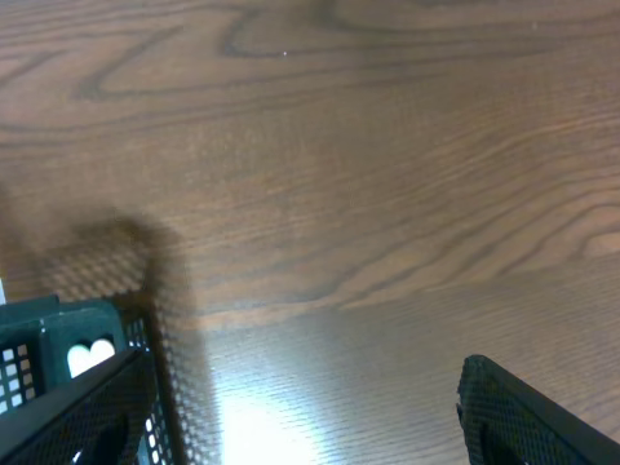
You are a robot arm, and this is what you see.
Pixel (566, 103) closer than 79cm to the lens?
Yep.
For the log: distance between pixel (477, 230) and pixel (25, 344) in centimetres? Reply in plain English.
The actual distance between pixel (477, 230) and pixel (25, 344) is close to 40.8cm.
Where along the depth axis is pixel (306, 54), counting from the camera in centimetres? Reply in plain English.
The camera is separated from pixel (306, 54) by 38.8cm.
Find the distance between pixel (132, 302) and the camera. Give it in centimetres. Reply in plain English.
The camera is separated from pixel (132, 302) by 37.8cm.
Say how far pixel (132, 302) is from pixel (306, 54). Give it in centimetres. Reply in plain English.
The vector from pixel (132, 302) to pixel (306, 54) has a length of 27.9cm.
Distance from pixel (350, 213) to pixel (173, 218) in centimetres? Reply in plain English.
Pixel (173, 218) and pixel (350, 213) sit about 16.1cm from each other.
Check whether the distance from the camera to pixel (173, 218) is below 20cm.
Nope.
